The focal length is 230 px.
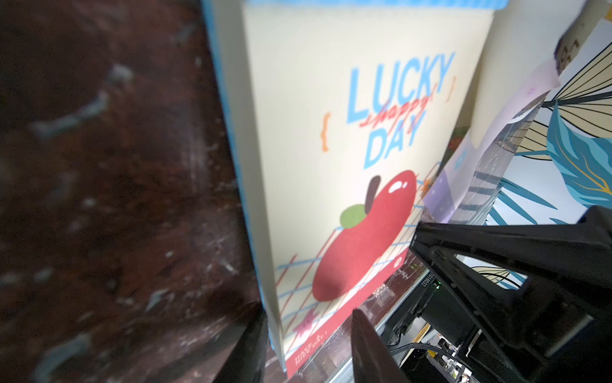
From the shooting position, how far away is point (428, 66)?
0.06m

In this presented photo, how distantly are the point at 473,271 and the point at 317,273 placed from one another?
0.12 m

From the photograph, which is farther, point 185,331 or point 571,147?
point 571,147

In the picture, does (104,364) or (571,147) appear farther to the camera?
(571,147)

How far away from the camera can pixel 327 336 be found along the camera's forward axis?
0.12 meters

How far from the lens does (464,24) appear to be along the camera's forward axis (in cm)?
6.1

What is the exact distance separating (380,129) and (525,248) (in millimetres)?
102

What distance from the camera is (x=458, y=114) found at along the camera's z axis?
0.303 feet

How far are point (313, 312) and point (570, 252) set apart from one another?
0.12 metres

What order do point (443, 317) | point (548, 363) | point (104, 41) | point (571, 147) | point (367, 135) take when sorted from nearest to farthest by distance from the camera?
point (104, 41) < point (367, 135) < point (548, 363) < point (443, 317) < point (571, 147)

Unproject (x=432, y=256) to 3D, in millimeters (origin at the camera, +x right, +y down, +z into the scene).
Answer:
(76, 36, 136)

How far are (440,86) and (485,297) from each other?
0.391ft

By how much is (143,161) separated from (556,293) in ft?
0.54

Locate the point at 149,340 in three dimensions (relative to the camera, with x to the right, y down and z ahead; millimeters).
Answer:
(-44, 40, 65)

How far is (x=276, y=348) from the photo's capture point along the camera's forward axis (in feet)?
0.32

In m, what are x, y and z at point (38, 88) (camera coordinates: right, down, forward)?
(-0.038, -0.014, 0.033)

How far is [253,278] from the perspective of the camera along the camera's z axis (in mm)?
83

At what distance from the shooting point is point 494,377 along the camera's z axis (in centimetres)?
25.2

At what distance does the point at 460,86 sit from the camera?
0.256 feet

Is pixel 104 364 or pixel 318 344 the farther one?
pixel 318 344

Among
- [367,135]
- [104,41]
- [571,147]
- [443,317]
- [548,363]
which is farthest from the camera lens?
[571,147]

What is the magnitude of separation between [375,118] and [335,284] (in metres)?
0.06

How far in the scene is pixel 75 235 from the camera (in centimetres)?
4.3
